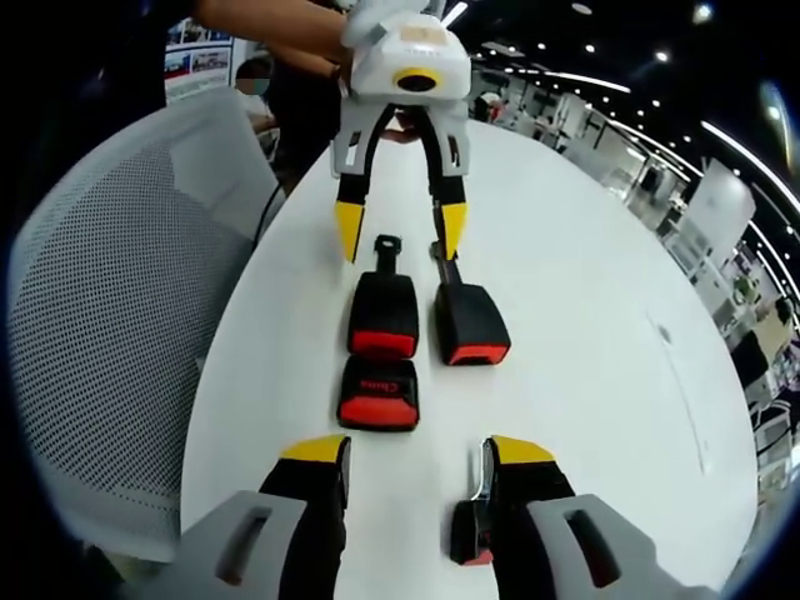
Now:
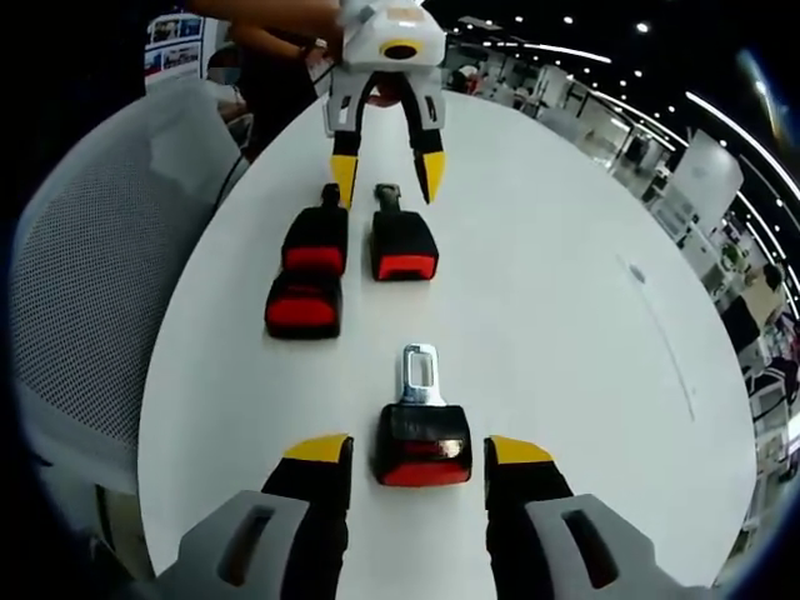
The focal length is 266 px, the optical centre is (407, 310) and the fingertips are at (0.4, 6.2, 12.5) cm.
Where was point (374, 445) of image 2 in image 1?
[448, 531]
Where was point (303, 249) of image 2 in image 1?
[372, 332]
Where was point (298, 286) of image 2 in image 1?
[371, 382]
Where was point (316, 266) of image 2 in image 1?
[387, 353]
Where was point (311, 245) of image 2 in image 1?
[382, 329]
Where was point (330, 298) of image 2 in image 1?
[408, 395]
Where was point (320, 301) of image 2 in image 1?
[399, 401]
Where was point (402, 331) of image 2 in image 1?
[473, 421]
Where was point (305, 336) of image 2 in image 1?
[379, 429]
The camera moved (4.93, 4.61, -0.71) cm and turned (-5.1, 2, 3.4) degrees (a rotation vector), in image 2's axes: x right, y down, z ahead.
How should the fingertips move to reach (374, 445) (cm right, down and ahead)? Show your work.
Match in image 1: (448, 531)
Lens distortion: too large to triangulate
Depth by eye ~ 14.4 cm
Right of the camera ~ -2.0 cm
Down from the camera ~ 8.1 cm
From the fingertips = (right, down, depth) - fingertips = (-2.0, 8.1, 14.4) - (0.4, 6.2, 12.5) = (-2.4, 1.9, 1.9) cm
Would closing now pinch that exact spot? no
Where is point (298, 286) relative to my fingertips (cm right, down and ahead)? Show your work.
Match in image 1: (371, 382)
Lens distortion: small
Without the rotation = (371, 382) rotated by (5.1, -2, -3.4) degrees = (366, 360)
Disparity in y = 360 - 286 = 74 px
Pixels from centre = 360 - 310 = 50 px
Depth = (focal length * move down - pixels from centre * move ahead) / disparity = (266 * 4.61 - 50 * (-0.71)) / 74 = (1226.26 - (-35.5)) / 74 = 1261.76 / 74 = 17.1 cm
Right of the camera ~ -7.5 cm
Down from the camera ~ -1.6 cm
From the fingertips = (right, down, depth) - fingertips = (-7.5, -1.6, 17.1) - (0.4, 6.2, 12.5) = (-7.9, -7.8, 4.6) cm
Would closing now pinch that exact spot? no
